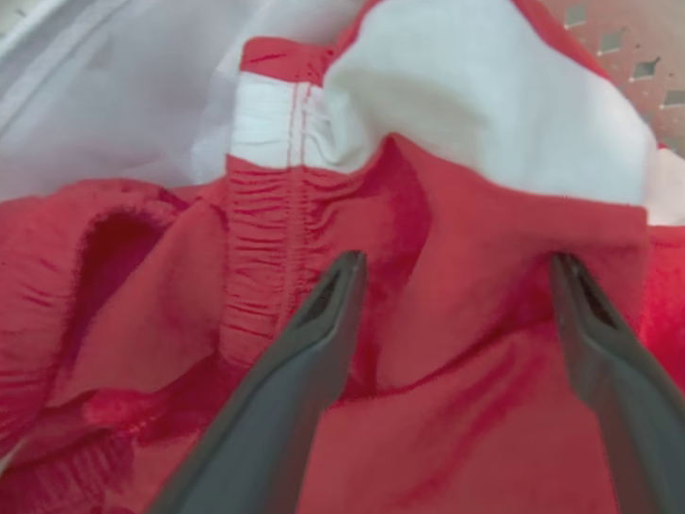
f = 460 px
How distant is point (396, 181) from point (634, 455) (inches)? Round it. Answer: roughly 3in
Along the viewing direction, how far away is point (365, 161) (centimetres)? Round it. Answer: roughly 11cm
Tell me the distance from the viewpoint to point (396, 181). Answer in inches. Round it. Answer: roughly 4in
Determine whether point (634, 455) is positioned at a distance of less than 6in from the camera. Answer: yes
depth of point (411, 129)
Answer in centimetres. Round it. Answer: roughly 9cm
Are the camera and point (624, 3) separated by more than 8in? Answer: no
